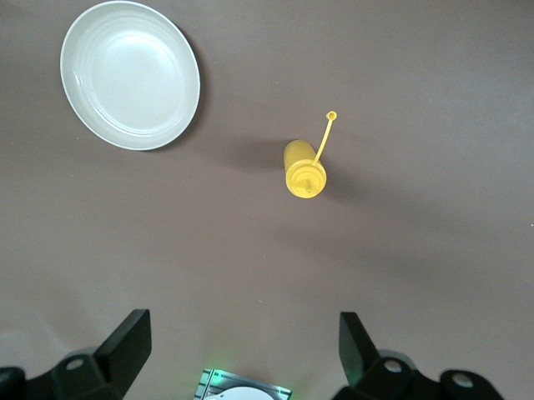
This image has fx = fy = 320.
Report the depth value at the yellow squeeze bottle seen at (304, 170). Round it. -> Approximately 37cm
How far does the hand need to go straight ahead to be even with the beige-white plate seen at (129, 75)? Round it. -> Approximately 34cm
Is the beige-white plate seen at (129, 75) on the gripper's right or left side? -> Left
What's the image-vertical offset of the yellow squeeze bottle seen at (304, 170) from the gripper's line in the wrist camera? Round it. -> Up 7cm
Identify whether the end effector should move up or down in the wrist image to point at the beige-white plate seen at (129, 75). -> Up
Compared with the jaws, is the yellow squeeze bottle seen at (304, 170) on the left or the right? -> Right
